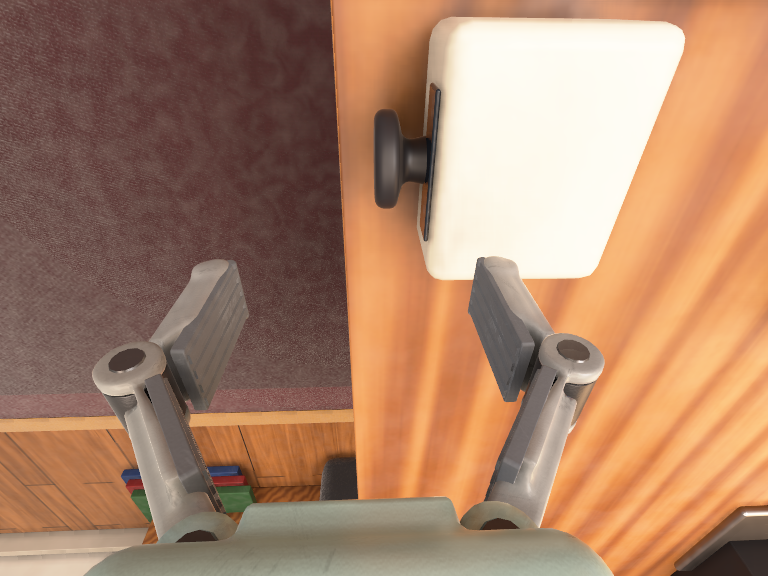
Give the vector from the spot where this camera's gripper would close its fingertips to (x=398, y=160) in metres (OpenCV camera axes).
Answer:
(0.014, -0.051, 0.010)

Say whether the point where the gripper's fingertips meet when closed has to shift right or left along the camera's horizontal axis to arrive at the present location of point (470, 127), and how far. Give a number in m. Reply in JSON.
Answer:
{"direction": "right", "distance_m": 0.039}

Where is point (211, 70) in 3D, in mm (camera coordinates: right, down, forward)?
(-361, -455, 807)

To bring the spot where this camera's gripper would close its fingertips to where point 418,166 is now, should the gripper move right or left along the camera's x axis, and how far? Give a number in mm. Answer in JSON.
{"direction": "right", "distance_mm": 23}

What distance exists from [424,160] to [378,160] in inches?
0.82

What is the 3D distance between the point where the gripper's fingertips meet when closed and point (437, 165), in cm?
5.9

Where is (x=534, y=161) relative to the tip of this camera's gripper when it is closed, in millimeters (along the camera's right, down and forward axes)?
(65, -49, 7)

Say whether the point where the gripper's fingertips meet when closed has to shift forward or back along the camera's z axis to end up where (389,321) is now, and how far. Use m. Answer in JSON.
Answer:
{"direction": "forward", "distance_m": 0.119}

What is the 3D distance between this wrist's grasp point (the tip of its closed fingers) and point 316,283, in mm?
1018

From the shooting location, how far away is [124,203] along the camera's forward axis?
96.8 centimetres

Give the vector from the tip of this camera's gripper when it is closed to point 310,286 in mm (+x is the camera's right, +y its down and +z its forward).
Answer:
(-209, -7, 1006)

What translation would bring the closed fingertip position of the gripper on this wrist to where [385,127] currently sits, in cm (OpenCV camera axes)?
(0.9, -6.3, 0.9)

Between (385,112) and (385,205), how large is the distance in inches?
1.40

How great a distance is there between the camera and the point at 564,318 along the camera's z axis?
260 millimetres

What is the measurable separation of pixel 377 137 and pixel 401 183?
0.071ft

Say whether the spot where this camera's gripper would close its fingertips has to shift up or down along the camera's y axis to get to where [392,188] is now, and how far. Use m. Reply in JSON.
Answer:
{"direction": "up", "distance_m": 0.041}

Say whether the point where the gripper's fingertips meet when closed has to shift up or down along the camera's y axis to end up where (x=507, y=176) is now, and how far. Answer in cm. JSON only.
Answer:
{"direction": "up", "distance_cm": 4.5}

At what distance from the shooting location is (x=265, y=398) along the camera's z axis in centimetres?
144.6

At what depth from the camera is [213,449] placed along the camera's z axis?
165.6 centimetres

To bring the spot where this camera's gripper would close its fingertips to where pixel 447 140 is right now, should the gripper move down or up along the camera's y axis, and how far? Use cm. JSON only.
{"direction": "up", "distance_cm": 5.6}
